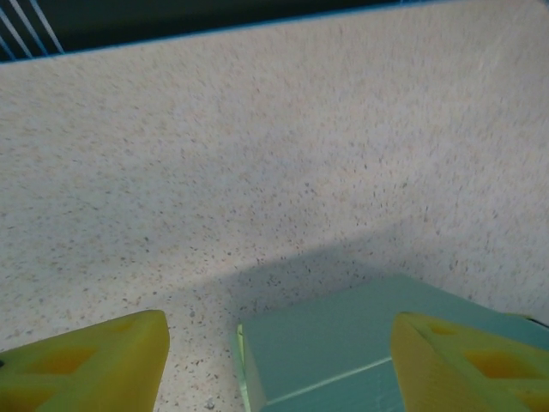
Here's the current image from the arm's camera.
Pixel (138, 88) and pixel (27, 254): which one is nearer to the camera?
=> pixel (27, 254)
Pixel (99, 22) and pixel (137, 305): which one is nearer to the camera?
=> pixel (137, 305)
Pixel (511, 28) and pixel (147, 132): which one is nearer to the camera?
=> pixel (147, 132)
